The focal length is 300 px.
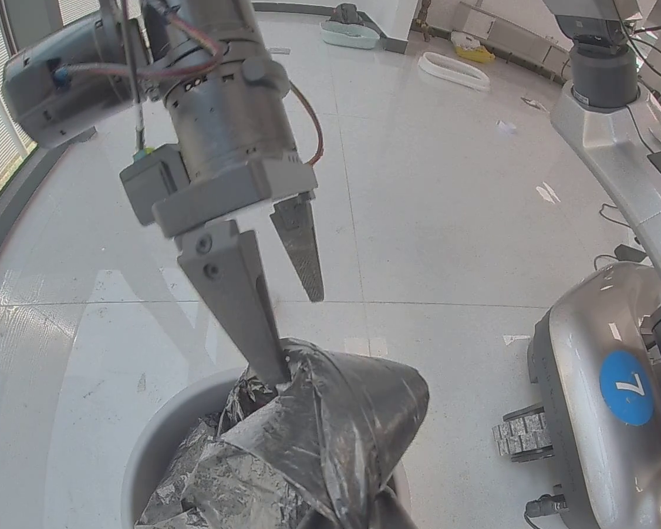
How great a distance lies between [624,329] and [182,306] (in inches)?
27.65

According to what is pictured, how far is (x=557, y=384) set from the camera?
31.0 centimetres

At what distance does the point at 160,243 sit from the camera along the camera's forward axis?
579 mm

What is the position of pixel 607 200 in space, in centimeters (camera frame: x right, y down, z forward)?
(128.2, -37.1, 112.2)

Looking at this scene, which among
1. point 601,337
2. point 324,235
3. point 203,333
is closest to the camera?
point 601,337

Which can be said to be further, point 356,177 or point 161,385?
point 356,177

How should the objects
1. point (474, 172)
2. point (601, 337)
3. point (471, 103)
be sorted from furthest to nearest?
1. point (471, 103)
2. point (474, 172)
3. point (601, 337)

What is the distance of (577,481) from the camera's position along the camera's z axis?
23.2cm

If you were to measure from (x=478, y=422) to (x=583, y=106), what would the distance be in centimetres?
50.2

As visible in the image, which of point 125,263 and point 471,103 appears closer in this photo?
point 125,263

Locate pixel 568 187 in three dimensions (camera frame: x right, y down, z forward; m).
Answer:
(0.970, -0.365, 1.062)

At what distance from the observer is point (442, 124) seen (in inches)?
43.51

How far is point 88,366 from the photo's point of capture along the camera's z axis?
0.401 metres

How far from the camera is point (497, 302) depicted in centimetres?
61.8

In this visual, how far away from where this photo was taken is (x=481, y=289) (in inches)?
24.90

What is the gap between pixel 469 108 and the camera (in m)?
1.285

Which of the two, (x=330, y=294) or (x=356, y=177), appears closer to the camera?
(x=330, y=294)

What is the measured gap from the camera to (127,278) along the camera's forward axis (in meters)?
0.517

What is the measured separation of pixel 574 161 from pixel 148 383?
1.891m

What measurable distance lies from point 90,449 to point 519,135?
69.24 inches

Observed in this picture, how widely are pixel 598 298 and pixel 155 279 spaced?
0.743m

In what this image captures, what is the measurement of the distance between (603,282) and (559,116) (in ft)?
0.882

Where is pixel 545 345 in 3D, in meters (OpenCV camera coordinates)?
(0.303, 0.102, 0.358)
